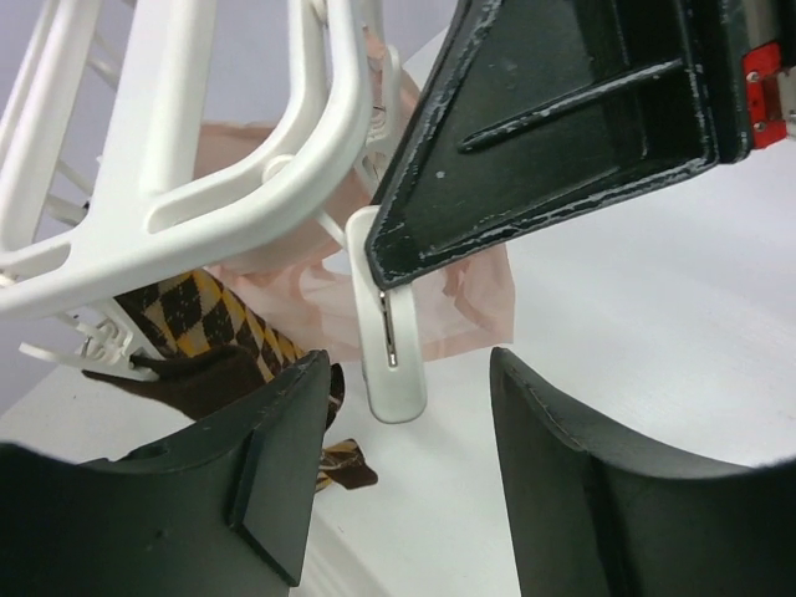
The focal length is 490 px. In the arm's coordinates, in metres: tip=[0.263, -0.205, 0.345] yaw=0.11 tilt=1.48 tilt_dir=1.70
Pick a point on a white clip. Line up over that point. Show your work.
White clip: pixel (393, 373)
Spot straight below the gripper: (407, 361)
Error right in the image ≈ 0.002 m
Error up in the image ≈ -0.016 m
Image right, in the arm's axes = (cos(yaw), sin(yaw)) = (cos(0.11), sin(0.11)) = (0.994, 0.110)
Image up, in the arm's axes = (-sin(yaw), cos(yaw)) = (-0.110, 0.994)
Move = error right · image right + error up · image up = 0.002 · (0.994, 0.110) + (-0.016) · (-0.110, 0.994) = (0.004, -0.016) m
Target = tip + move = (0.263, -0.205) + (0.004, -0.016) = (0.267, -0.221) m
Length of the move = √(0.004² + (-0.016)²) = 0.016 m
Lined up before moving (within 0.02 m)? 0.016 < 0.02, so yes
